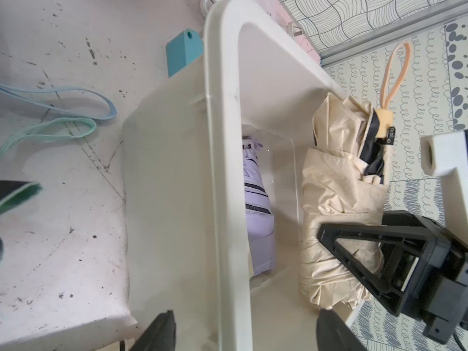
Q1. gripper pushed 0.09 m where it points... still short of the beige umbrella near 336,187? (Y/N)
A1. Y.

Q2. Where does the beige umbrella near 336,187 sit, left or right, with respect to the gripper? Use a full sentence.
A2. Compared with the jaws, the beige umbrella near 336,187 is off to the right.

